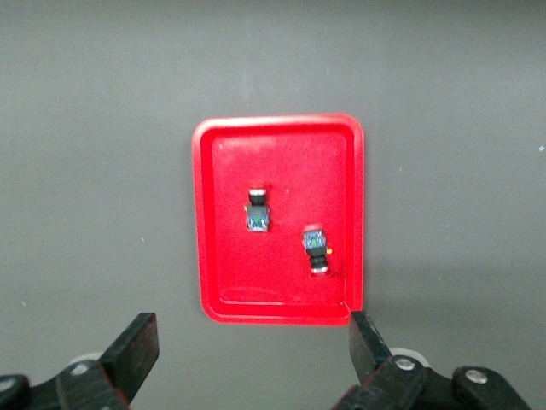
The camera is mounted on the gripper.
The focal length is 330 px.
Find the distance between the surface at <204, 326> and the camera. Measure in m.
Approx. 0.582 m
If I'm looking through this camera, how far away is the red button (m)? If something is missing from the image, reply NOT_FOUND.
NOT_FOUND
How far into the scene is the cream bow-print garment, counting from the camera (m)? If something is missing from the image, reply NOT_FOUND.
NOT_FOUND
Do you have the red tray in sight? True or false?
True
